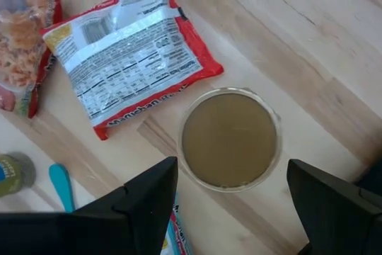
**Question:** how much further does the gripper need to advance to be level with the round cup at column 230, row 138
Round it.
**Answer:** Approximately 2 cm

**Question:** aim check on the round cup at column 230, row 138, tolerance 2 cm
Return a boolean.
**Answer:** True

